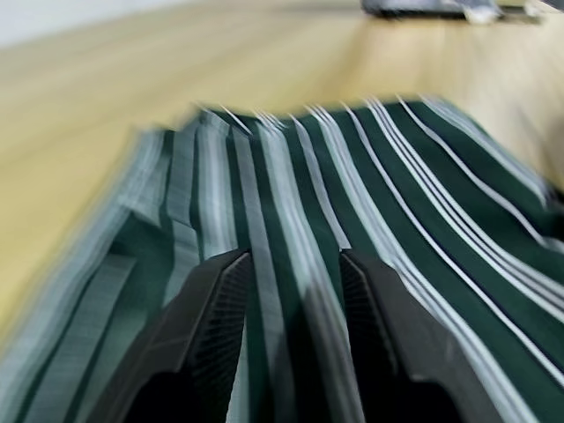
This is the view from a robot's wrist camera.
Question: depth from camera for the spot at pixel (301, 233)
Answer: 139 mm

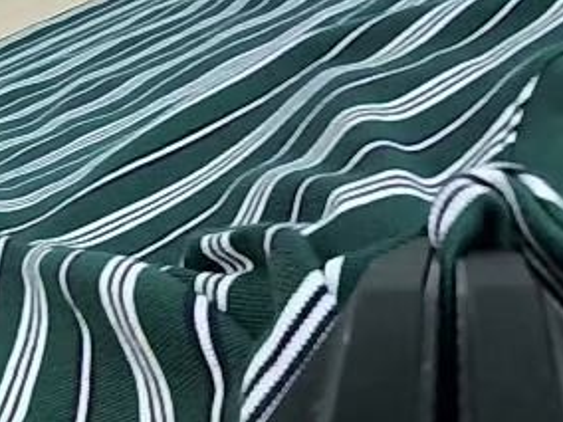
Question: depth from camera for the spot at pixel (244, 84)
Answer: 229 mm

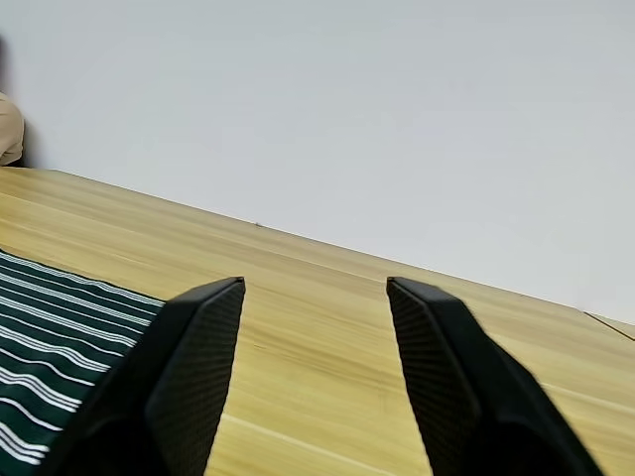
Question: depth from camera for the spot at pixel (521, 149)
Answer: 517 mm

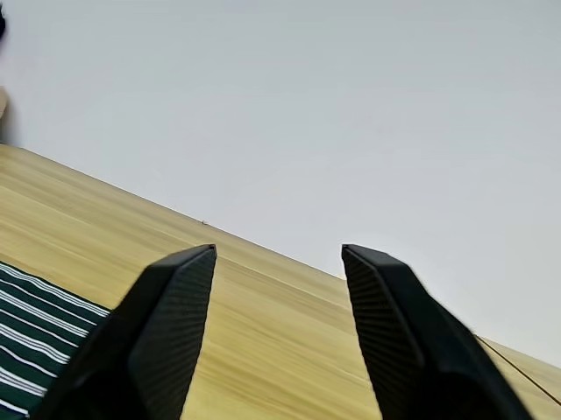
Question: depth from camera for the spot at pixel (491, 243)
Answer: 544 mm

